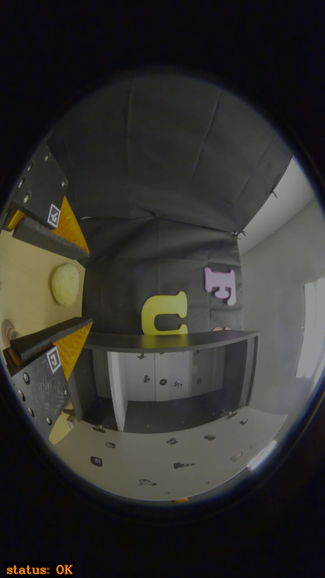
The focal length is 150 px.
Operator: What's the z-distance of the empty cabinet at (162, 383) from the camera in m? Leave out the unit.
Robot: 0.651
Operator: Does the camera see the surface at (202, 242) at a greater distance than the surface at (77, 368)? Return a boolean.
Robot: true
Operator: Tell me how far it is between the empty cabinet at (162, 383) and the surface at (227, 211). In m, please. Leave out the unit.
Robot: 1.214
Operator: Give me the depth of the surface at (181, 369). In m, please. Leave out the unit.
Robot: 0.686
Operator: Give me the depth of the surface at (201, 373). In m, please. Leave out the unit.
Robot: 0.692
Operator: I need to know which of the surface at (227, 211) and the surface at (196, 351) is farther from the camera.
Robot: surface at (227, 211)
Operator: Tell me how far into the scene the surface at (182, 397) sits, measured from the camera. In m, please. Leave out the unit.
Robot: 0.641
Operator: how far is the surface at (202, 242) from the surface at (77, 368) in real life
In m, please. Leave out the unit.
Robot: 1.142
